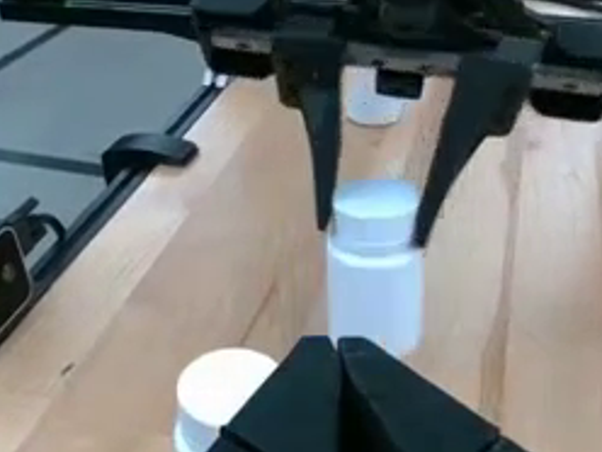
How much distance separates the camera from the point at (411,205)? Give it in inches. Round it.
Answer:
12 inches.
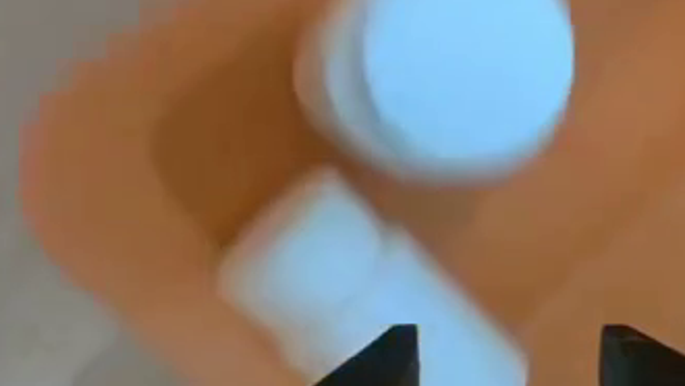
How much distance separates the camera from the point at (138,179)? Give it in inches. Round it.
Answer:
6 inches.
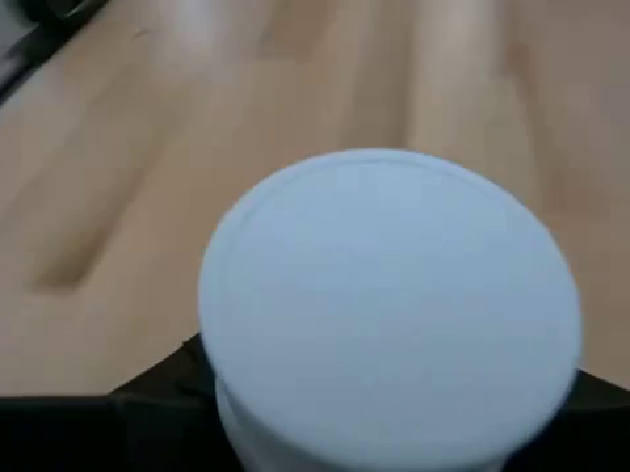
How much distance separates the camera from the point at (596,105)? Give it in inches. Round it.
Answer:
7 inches.
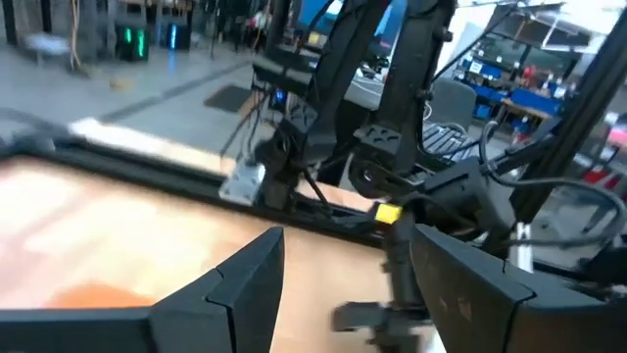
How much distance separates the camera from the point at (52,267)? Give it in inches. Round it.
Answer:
12 inches.
